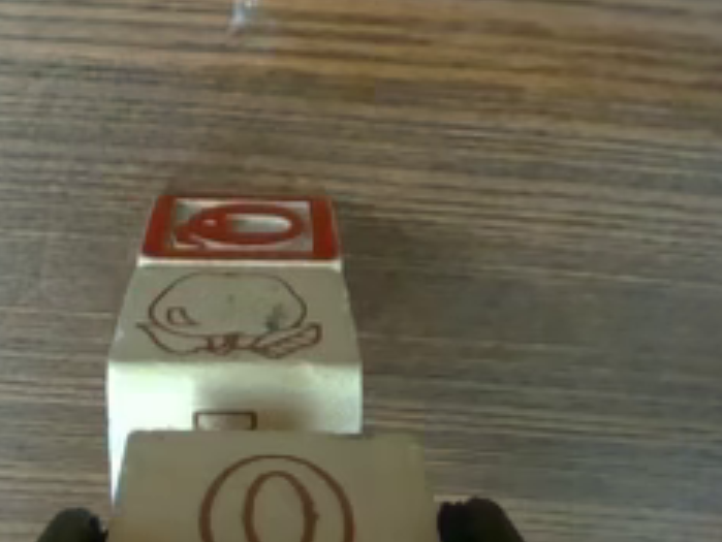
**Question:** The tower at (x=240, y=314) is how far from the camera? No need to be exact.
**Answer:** 0.13m

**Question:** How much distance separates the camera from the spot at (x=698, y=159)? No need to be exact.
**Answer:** 0.18m

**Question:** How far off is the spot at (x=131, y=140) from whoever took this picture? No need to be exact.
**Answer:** 0.17m

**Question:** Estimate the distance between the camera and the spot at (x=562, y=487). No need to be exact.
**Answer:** 0.20m

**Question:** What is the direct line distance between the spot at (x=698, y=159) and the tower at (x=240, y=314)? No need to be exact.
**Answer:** 0.09m

